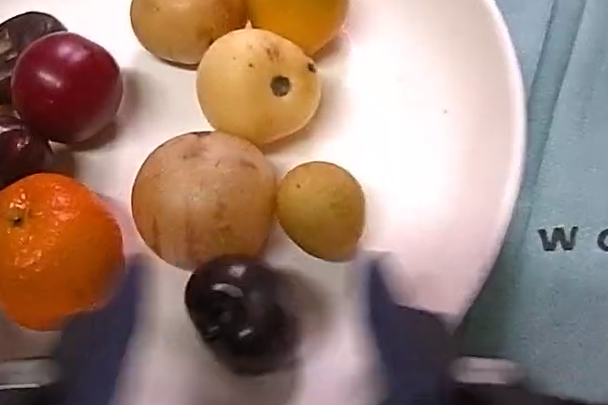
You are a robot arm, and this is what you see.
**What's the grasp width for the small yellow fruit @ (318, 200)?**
2.4 centimeters

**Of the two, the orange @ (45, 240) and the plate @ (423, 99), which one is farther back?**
the plate

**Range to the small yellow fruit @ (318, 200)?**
14.8 centimeters

